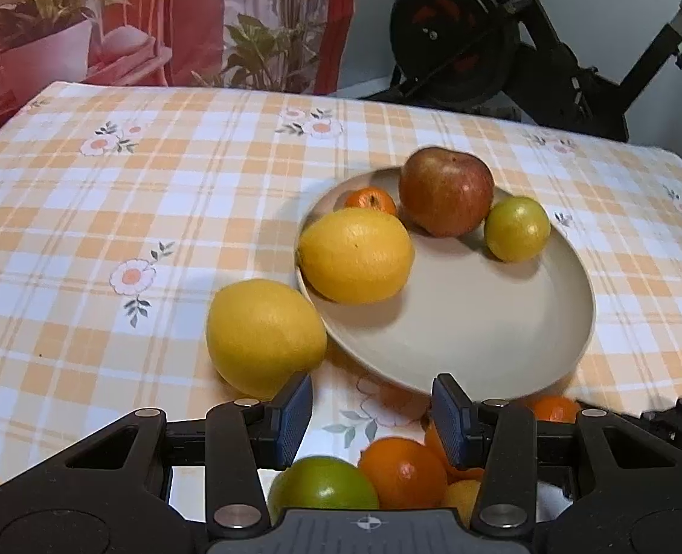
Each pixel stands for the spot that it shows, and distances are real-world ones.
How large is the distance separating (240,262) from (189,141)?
0.158 metres

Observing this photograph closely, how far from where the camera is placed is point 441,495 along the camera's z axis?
0.181 metres

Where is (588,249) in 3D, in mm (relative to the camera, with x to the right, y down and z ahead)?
(207, -23, 339)

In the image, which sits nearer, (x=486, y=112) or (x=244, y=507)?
(x=244, y=507)

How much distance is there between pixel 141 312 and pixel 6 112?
43.1 centimetres

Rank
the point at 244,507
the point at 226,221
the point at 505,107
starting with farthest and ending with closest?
1. the point at 505,107
2. the point at 226,221
3. the point at 244,507

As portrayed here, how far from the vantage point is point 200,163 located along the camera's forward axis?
1.163ft

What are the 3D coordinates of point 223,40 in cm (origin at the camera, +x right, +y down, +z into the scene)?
(-21.5, -41.9, 70.6)

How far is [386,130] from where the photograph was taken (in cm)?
42.4

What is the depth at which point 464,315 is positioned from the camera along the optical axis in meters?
0.274

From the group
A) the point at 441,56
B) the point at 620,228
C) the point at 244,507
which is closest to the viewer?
the point at 244,507

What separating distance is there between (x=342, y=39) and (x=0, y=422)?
1032 mm

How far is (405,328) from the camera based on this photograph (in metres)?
0.262

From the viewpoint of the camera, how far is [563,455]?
8.9 centimetres

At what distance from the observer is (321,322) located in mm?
214

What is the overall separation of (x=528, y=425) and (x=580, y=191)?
384mm

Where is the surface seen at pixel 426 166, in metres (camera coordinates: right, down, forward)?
(0.055, -0.072, 0.285)

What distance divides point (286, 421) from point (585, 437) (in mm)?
70

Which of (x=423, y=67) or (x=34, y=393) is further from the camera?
(x=423, y=67)

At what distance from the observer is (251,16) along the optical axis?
0.718 m

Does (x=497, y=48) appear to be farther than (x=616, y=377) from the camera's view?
Yes

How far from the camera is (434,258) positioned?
0.993 ft

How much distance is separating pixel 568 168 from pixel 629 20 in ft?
3.595
